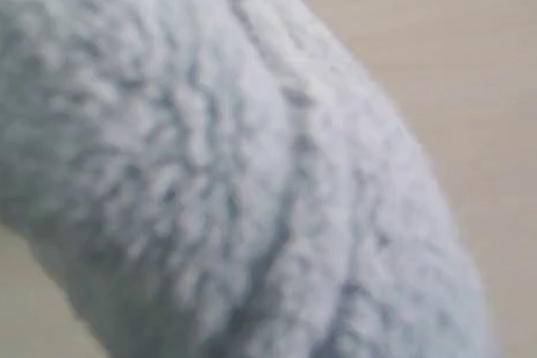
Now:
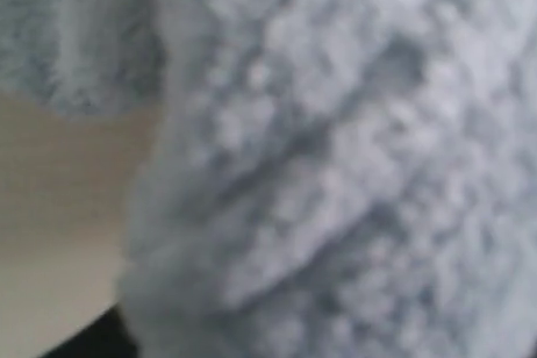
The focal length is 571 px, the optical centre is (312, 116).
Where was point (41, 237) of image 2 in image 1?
[16, 270]
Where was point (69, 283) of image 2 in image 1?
[41, 311]
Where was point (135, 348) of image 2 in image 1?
on the gripper
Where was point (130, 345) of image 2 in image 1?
on the gripper
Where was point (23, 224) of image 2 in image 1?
[0, 260]
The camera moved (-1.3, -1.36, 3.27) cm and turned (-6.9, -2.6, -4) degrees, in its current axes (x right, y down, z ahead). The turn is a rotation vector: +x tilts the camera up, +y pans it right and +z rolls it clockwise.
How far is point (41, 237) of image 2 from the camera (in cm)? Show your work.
In image 1: (16, 270)
Lens distortion: small
Without the rotation = (16, 270) rotated by (6.9, 2.6, 4) degrees = (47, 177)
Shift in y = 177 - 237 = -60 px
Pixels from centre = 177 - 116 = 61 px
Depth = (focal length * move down - pixels from centre * move ahead) / shift = (571 * (-1.36) - 61 * 3.27) / (-60) = (-776.56 - 199.47) / (-60) = -976.03 / (-60) = 16.3 cm
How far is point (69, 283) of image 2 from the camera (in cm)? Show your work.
In image 1: (41, 311)
Lens distortion: small
Without the rotation = (41, 311) rotated by (6.9, 2.6, 4) degrees = (70, 217)
Shift in y = 217 - 283 = -66 px
Pixels from centre = 217 - 116 = 101 px
Depth = (focal length * move down - pixels from centre * move ahead) / shift = (571 * (-1.36) - 101 * 3.27) / (-66) = (-776.56 - 330.27) / (-66) = -1106.83 / (-66) = 16.8 cm
